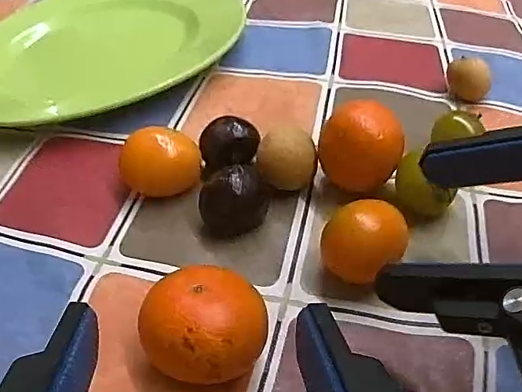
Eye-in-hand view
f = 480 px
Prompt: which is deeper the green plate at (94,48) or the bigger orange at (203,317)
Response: The green plate.

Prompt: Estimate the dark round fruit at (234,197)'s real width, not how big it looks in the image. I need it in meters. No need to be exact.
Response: Approx. 0.03 meters.

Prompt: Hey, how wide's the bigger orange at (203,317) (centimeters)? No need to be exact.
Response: Approx. 4 centimeters.

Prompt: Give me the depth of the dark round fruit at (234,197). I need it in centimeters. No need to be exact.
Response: Approx. 19 centimeters.

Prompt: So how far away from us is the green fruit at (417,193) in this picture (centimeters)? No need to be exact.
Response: Approx. 18 centimeters.

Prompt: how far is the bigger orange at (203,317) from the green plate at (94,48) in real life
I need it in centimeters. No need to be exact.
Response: Approx. 26 centimeters.

